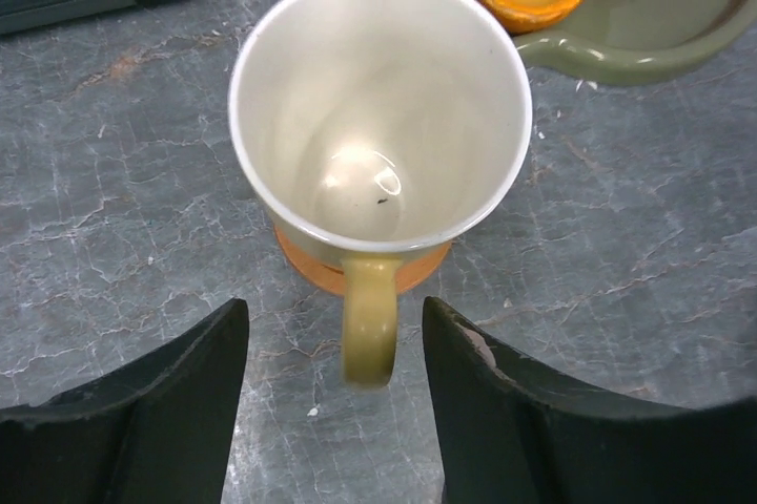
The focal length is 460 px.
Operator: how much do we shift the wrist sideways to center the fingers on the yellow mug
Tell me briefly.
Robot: It's 1.7 centimetres to the right.
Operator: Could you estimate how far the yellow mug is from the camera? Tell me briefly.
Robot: Approximately 15.9 centimetres.
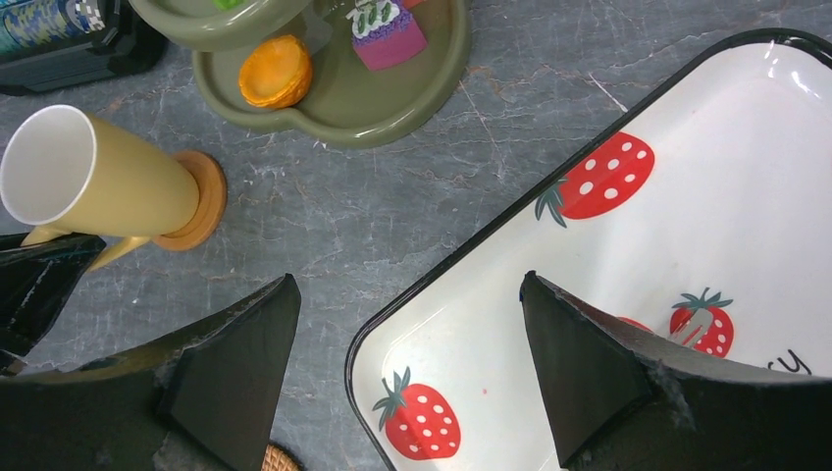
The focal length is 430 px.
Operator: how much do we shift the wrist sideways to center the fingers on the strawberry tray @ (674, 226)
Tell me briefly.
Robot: It's 15.9 centimetres to the right.
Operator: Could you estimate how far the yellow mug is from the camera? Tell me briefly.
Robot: Approximately 25.9 centimetres.
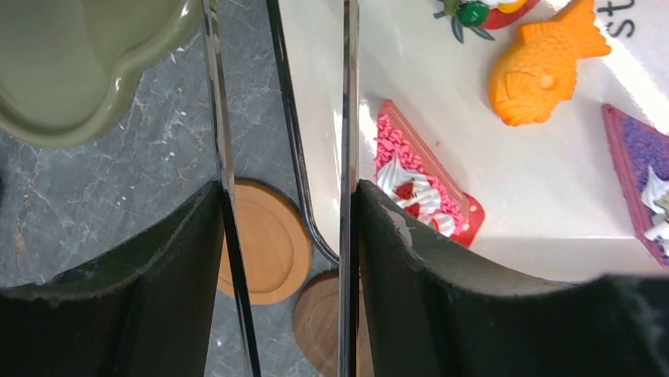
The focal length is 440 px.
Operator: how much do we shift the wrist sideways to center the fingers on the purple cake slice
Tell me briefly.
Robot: It's 14.8 centimetres to the right.
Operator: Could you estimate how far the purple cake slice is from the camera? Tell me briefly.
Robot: Approximately 17.9 centimetres.
